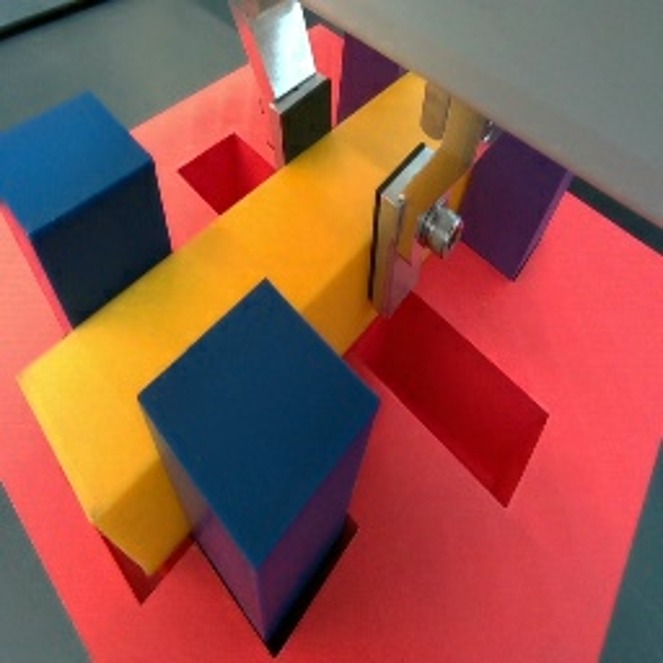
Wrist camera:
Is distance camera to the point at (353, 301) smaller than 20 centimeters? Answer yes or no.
yes
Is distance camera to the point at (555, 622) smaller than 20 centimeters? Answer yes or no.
yes
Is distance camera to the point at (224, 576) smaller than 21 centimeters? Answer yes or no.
yes
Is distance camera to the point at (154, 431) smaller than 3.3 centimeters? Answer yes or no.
no
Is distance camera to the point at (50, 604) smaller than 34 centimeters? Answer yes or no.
yes
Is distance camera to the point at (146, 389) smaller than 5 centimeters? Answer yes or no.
no
